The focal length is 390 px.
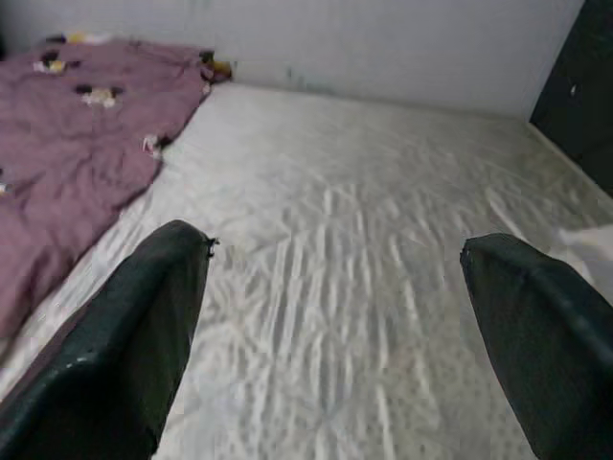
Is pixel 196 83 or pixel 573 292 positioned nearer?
pixel 573 292

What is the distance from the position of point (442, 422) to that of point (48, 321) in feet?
1.696

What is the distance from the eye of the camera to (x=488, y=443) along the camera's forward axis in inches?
17.65

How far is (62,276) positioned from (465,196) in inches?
31.37

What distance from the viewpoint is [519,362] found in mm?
78

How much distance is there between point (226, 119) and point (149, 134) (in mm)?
237

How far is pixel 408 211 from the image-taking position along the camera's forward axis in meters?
0.811

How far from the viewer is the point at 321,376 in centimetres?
49.2

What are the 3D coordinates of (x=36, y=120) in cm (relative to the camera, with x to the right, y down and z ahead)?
(-62.5, -24.5, 89.7)

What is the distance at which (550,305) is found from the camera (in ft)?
0.223

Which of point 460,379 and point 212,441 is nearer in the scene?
point 212,441

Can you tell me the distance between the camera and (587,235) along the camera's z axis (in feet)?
2.171

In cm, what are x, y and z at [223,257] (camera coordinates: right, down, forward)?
(-13.7, 5.1, 64.1)

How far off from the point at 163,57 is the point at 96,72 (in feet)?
0.664

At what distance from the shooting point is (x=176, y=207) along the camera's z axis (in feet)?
2.413

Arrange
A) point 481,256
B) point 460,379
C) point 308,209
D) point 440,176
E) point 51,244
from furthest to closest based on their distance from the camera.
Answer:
1. point 440,176
2. point 308,209
3. point 51,244
4. point 460,379
5. point 481,256

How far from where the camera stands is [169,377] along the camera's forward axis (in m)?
0.077

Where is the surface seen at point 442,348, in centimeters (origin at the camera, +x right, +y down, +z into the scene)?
(18.9, 17.1, 54.7)

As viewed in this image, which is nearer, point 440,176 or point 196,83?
point 440,176

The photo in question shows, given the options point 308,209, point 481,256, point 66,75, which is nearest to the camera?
point 481,256

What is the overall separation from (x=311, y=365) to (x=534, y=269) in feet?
1.513

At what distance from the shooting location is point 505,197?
899 mm

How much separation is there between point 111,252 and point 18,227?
0.145 meters
